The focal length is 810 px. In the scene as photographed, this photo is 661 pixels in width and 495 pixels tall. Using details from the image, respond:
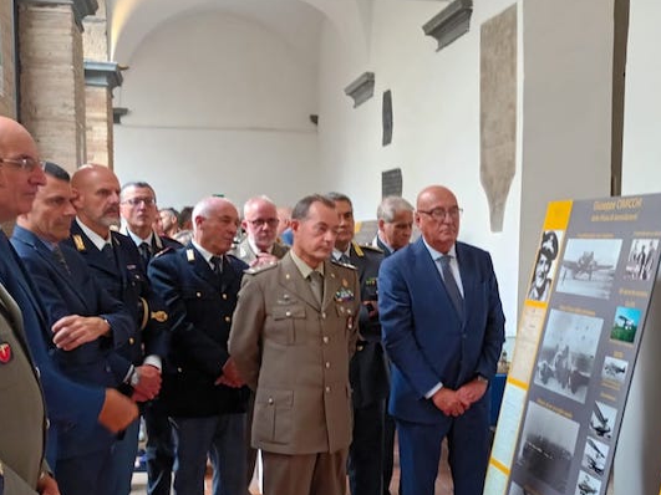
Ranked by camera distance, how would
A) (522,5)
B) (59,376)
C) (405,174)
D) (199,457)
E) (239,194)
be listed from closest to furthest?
(59,376)
(199,457)
(522,5)
(405,174)
(239,194)

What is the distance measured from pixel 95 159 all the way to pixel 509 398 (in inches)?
300

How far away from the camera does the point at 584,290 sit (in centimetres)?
350

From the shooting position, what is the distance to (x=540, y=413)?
3604mm

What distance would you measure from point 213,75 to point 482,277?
13.8 m

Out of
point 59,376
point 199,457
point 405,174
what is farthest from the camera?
point 405,174

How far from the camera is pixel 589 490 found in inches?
122

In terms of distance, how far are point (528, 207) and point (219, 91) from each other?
38.4 feet

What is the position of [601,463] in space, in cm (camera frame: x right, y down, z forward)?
(106, 85, 305)

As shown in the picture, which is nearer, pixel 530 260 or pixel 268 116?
pixel 530 260

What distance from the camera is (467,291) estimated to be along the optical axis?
3.54m

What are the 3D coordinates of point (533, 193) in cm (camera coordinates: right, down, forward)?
(149, -40, 588)

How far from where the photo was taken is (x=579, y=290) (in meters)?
3.54

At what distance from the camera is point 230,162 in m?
16.8

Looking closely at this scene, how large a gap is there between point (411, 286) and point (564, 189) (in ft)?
9.43

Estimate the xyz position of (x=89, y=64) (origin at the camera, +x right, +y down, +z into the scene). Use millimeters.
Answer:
(-2848, -2175, 10263)

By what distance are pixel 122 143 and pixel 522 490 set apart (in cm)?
1399

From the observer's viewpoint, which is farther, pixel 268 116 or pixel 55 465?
pixel 268 116

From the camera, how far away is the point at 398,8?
31.3 feet

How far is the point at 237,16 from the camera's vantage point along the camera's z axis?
16589 millimetres

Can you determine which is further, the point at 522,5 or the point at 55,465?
the point at 522,5

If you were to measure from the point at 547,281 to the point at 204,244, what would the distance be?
1662mm

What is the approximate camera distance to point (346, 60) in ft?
42.2
